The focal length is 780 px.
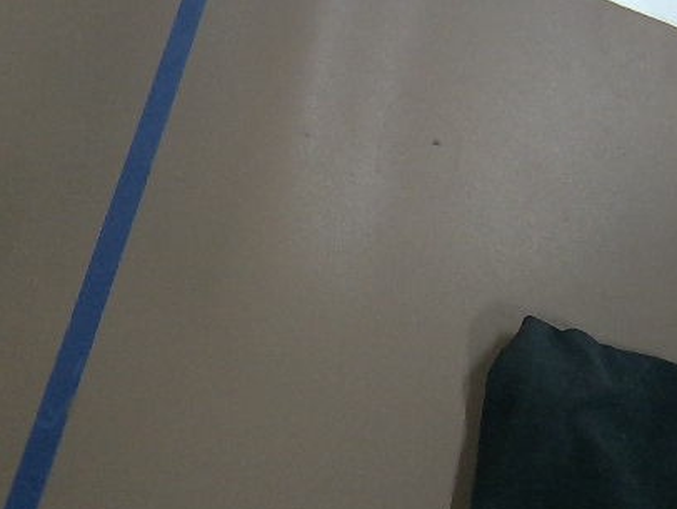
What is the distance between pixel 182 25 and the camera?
334 millimetres

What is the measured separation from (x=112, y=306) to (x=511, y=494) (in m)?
0.170

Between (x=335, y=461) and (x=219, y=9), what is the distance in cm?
19.7

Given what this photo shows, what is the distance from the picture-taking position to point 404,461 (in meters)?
0.308

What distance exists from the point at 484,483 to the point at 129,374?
0.143 meters

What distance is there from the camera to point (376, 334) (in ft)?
1.045

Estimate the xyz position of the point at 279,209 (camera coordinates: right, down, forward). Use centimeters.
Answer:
(-2.4, -1.9, 32.2)

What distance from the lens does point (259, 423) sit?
0.297 metres

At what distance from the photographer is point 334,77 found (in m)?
0.346

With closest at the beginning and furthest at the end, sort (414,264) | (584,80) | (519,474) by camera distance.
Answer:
(519,474) < (414,264) < (584,80)

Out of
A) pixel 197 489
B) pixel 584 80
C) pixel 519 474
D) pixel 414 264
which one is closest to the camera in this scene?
pixel 197 489

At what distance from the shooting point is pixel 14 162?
30.1 cm

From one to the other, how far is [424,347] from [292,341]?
0.056m

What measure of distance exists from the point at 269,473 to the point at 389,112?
0.533 feet

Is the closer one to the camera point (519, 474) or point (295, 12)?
point (519, 474)

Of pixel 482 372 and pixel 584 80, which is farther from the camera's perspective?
pixel 584 80

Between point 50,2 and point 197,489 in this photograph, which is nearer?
point 197,489

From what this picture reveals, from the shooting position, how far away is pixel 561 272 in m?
0.349

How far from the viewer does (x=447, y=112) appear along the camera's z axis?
0.357 meters

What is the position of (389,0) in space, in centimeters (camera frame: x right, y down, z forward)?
(2.4, -12.1, 36.6)

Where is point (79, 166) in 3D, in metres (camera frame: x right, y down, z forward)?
(-0.100, -0.034, 0.307)

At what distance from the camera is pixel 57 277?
0.293 m

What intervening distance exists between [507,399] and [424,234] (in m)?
0.078
